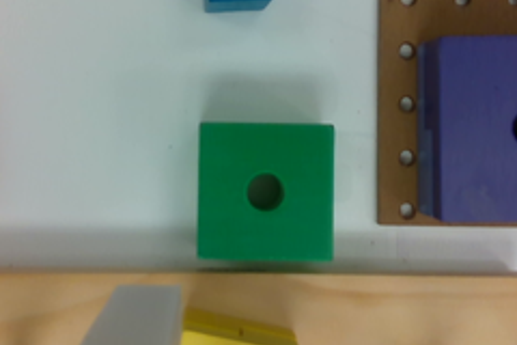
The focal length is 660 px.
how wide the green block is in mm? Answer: 58 mm
